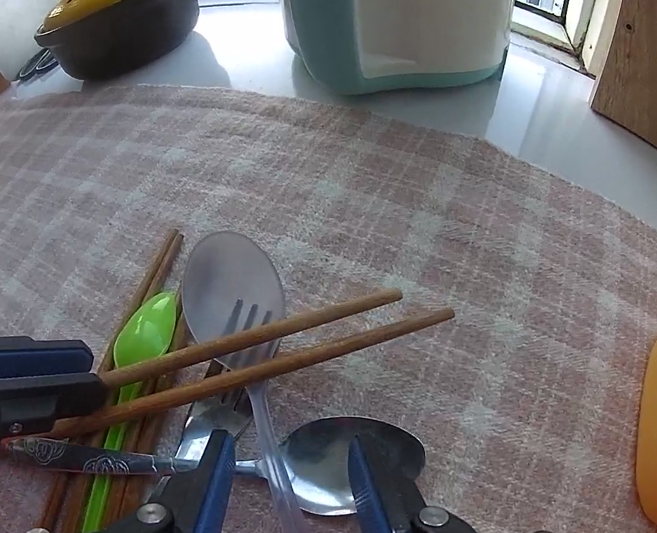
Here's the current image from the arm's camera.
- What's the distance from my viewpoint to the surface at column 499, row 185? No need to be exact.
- Estimated at 19 cm.
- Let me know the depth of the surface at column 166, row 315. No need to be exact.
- The surface at column 166, row 315 sits about 15 cm away.
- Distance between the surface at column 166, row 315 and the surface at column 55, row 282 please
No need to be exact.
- About 8 cm.
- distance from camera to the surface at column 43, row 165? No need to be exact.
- Roughly 23 cm.
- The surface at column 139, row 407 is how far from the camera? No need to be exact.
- I'd say 12 cm.
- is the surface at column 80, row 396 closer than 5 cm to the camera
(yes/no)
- no
